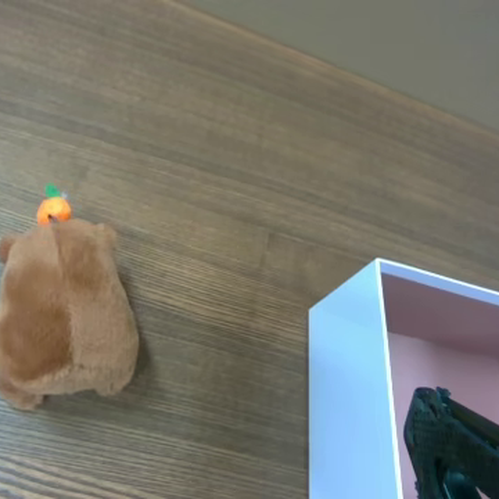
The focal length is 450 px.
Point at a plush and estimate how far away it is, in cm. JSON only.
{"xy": [60, 312], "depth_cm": 21.9}
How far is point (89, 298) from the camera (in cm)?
22.6
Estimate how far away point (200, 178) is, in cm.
40.2
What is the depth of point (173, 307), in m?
0.33
